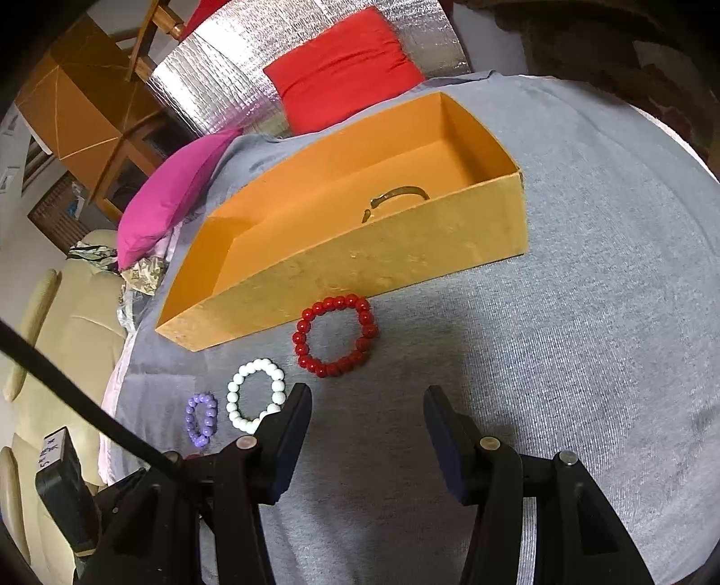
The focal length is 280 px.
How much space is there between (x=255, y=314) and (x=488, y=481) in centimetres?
20.5

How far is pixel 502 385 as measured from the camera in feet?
0.419

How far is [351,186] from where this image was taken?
0.293 m

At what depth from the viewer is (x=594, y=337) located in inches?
4.41

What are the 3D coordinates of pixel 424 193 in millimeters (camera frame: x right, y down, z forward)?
(50, -104, 214)

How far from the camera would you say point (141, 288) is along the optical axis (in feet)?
1.926

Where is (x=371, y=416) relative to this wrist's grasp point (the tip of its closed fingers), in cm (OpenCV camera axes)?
(0.2, 2.1, 2.3)

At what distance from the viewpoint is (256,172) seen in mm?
502

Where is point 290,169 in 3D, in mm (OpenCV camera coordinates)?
(-93, -183, 300)

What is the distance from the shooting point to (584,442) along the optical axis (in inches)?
3.61

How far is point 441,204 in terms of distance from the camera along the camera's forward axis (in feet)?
0.418

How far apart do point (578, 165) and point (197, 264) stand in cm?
45.9

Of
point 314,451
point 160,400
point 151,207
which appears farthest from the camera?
point 151,207

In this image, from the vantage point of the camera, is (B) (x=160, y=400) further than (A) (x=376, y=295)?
Yes

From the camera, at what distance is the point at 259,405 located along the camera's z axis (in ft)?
0.645

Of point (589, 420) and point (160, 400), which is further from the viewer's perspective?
point (160, 400)

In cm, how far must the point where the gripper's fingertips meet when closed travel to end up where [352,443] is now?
4.3

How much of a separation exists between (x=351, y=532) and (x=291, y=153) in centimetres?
60.6

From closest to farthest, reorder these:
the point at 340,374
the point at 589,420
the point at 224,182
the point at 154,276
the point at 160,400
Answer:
1. the point at 589,420
2. the point at 340,374
3. the point at 160,400
4. the point at 224,182
5. the point at 154,276

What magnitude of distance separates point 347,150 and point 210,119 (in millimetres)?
889

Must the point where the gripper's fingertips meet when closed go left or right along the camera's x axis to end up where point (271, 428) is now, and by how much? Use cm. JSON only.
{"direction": "left", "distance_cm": 3.3}

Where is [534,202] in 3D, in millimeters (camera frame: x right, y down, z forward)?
(133, -90, 174)

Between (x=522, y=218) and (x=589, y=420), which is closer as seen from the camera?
(x=589, y=420)

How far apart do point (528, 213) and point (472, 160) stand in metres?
0.078

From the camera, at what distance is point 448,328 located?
0.519 feet

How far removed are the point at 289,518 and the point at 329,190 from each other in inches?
13.30

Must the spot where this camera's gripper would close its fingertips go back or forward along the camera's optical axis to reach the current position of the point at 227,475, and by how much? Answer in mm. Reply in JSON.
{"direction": "back", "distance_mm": 69}
